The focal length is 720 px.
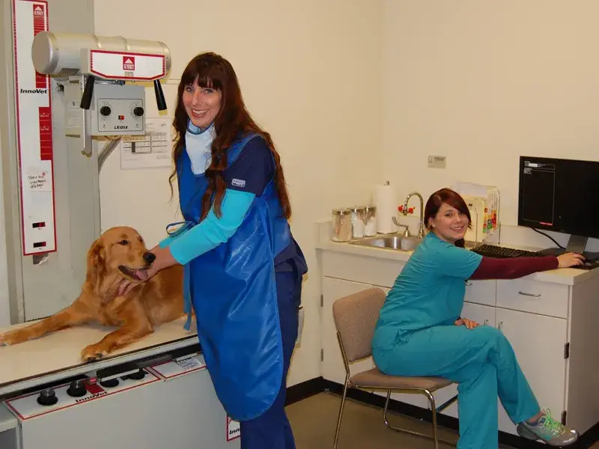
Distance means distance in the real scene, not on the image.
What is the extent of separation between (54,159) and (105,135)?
0.37m

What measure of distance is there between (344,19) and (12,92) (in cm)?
191

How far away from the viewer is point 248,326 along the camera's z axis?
2.18 m

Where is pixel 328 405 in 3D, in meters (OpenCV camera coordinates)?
(0.15, 0.93, 3.69)

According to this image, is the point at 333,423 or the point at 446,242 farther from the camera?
the point at 333,423

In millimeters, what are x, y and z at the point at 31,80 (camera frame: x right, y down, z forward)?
(-912, -490, 2441)

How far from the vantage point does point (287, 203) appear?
229 centimetres

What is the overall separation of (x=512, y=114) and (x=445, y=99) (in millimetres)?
395

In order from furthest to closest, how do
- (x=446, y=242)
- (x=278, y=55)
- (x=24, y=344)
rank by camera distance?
(x=278, y=55), (x=446, y=242), (x=24, y=344)

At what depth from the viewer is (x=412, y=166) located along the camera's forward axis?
3.98m

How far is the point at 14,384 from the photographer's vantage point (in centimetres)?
191

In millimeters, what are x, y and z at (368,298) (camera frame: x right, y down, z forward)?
(294, 316, 3078)

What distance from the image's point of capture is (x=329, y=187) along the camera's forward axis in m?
3.76

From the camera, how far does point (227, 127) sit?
2160mm

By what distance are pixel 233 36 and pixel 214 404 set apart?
5.50ft

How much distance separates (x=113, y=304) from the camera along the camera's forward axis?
2367mm

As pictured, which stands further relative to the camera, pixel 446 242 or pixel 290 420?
pixel 290 420

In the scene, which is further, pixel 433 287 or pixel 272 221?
pixel 433 287

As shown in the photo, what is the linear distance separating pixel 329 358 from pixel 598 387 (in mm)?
1304

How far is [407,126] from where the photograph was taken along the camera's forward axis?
156 inches

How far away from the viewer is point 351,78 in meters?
3.84

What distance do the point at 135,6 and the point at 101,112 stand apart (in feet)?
2.66

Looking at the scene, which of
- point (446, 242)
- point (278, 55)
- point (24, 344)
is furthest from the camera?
point (278, 55)
